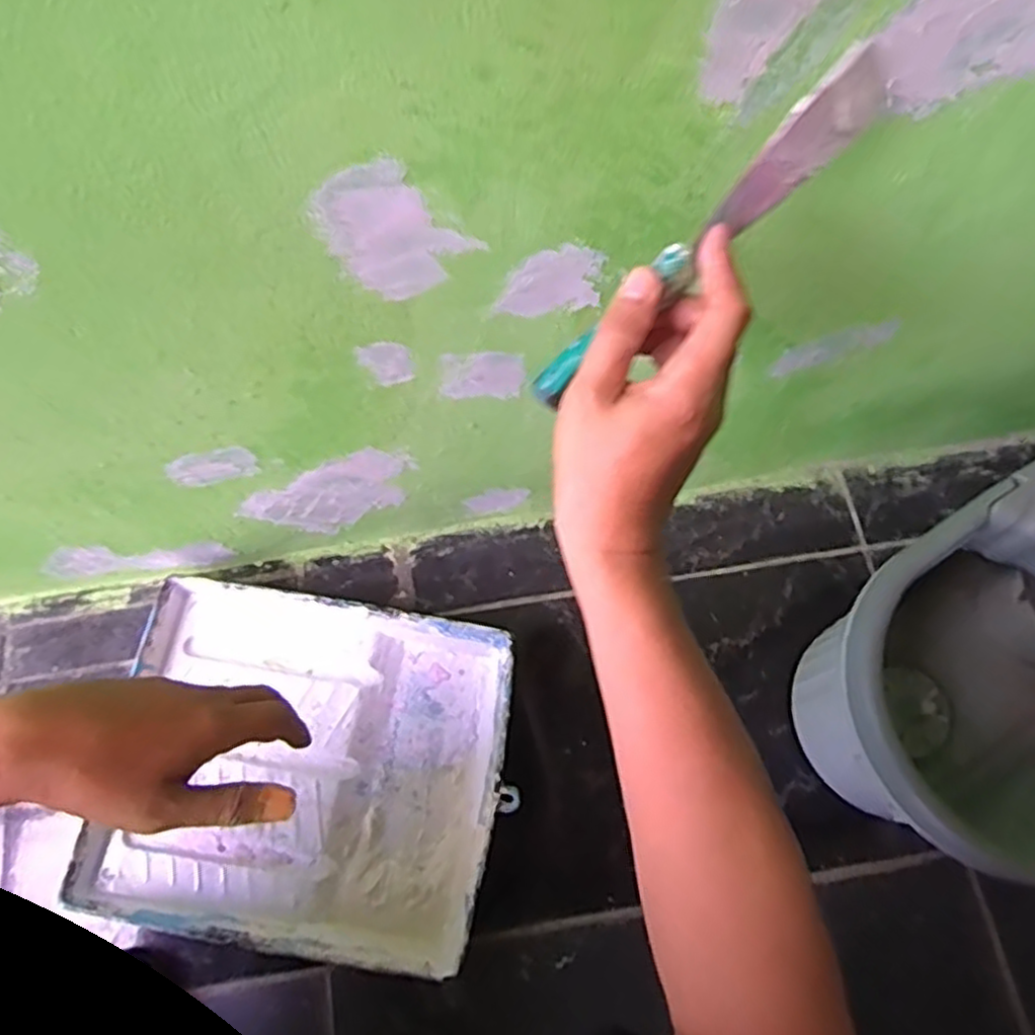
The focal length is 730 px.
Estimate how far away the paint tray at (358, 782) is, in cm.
66.8
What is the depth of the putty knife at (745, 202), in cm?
34.5
